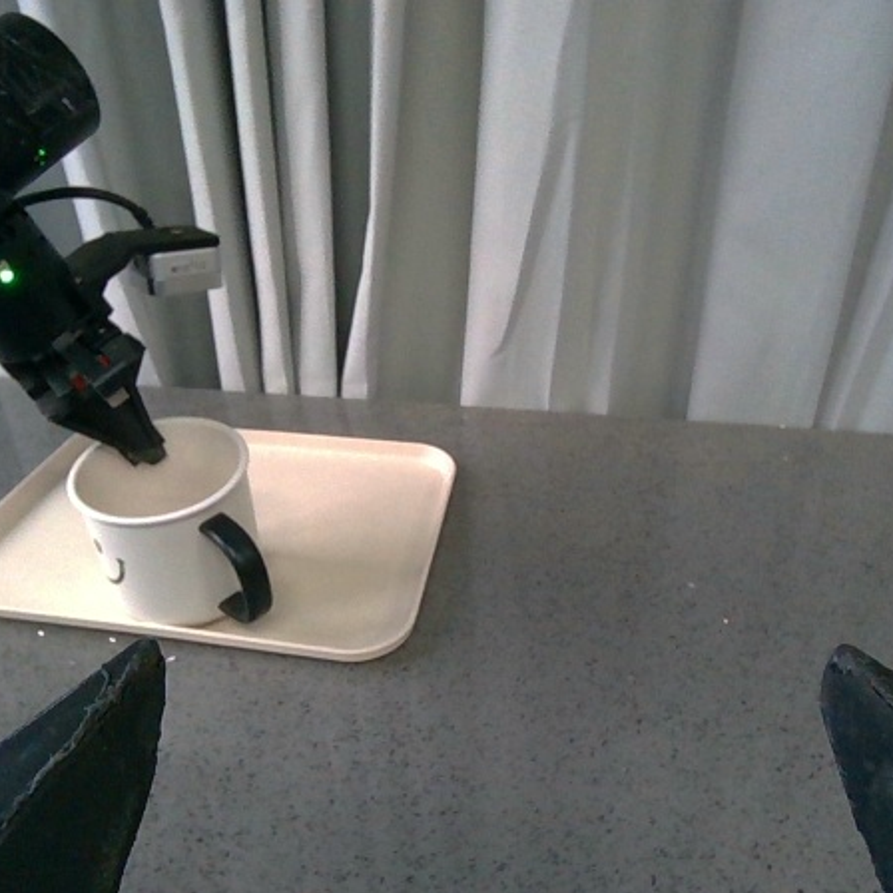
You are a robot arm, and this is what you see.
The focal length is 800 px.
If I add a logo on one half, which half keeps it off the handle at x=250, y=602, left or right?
right

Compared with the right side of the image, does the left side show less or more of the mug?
more

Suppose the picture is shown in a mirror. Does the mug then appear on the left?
no

